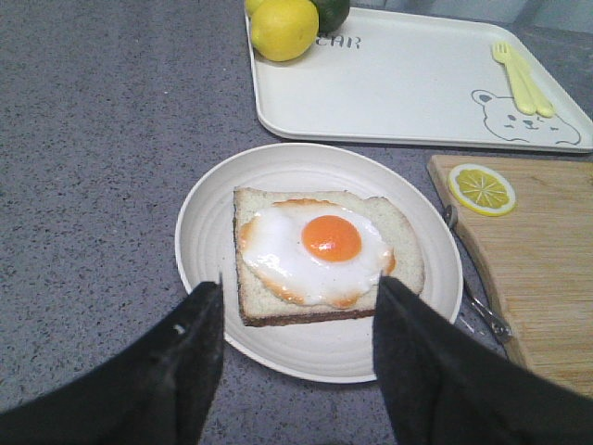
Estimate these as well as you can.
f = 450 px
Depth to the spot at (562,145), please. (Unit: millimetres) Number only. 479
Determine whether the spot at (490,123) or the spot at (223,260) is closer to the camera. spot at (223,260)
camera to the spot at (389,294) distance pls
(Unit: millimetres) Number only. 105
Work out whether the spot at (397,102) or the spot at (26,197) is the more distant one. spot at (397,102)
